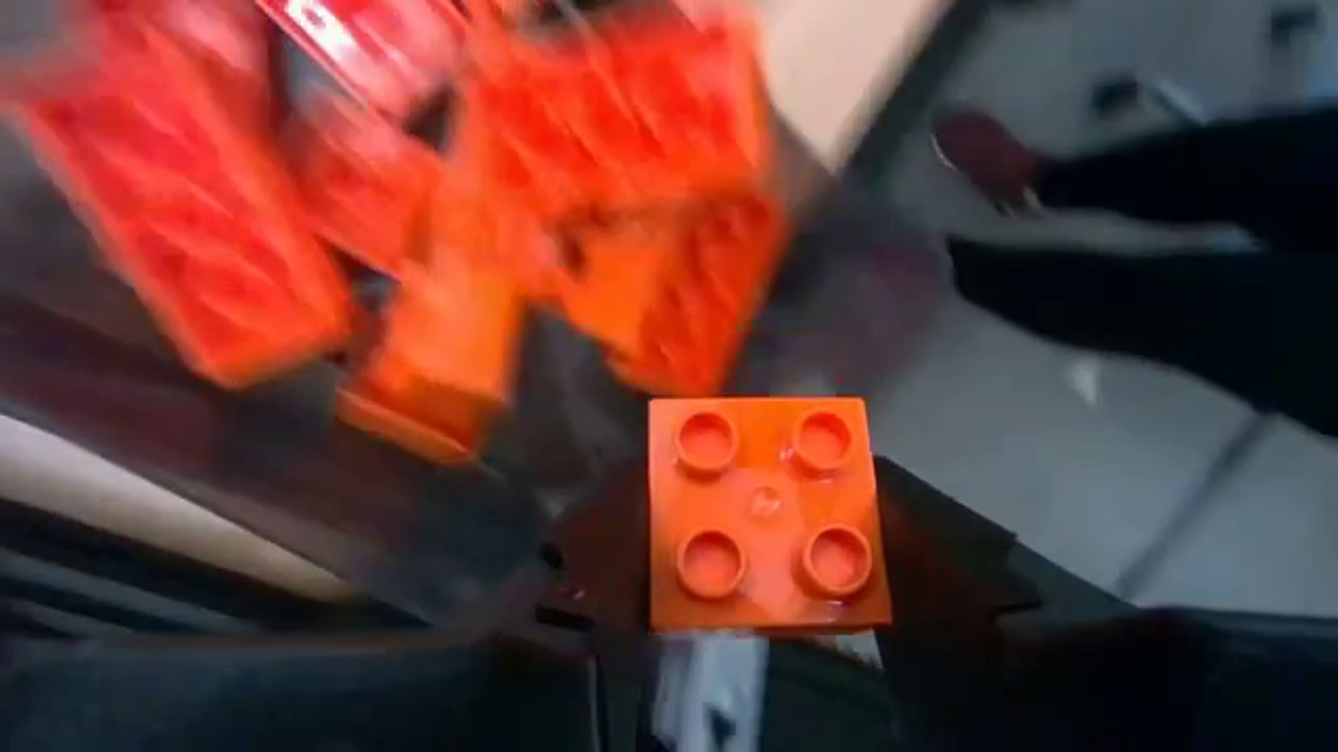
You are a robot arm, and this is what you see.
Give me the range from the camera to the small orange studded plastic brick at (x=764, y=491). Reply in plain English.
Its depth is about 8.8cm.
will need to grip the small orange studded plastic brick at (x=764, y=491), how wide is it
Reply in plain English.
It measures about 2.9cm.
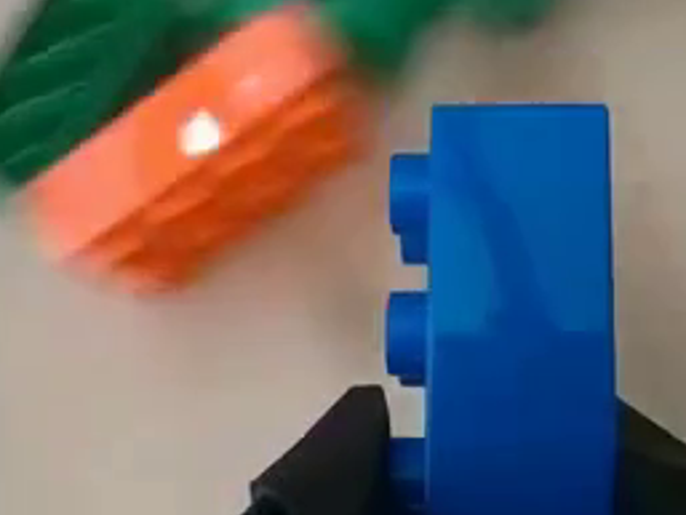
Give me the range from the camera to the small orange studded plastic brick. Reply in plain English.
Its depth is about 16.7cm.
